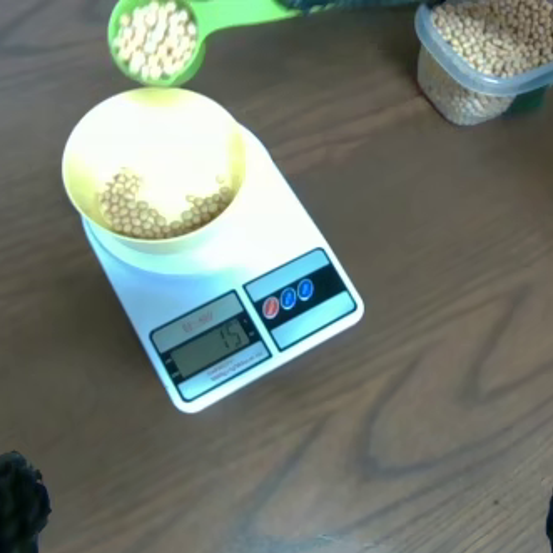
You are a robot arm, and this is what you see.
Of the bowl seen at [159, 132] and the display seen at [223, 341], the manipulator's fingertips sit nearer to the display.
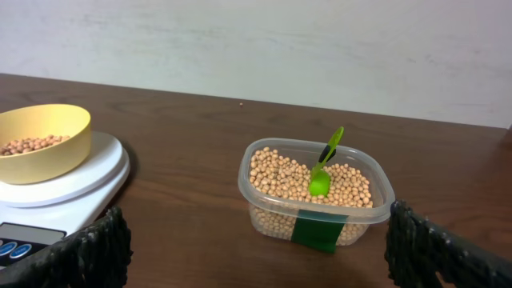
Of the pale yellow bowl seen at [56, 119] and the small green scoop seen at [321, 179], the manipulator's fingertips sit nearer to the small green scoop.
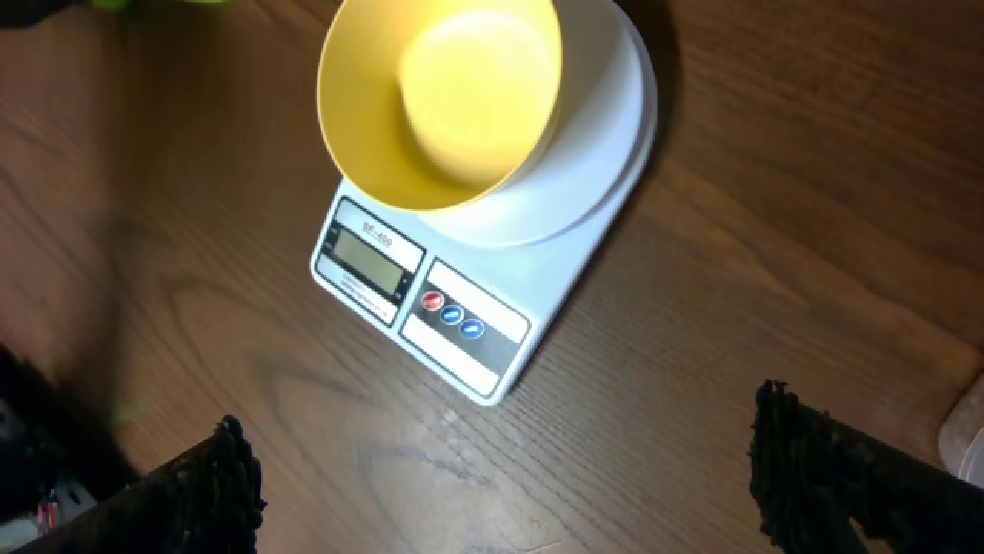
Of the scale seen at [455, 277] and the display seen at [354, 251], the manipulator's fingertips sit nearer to the scale.
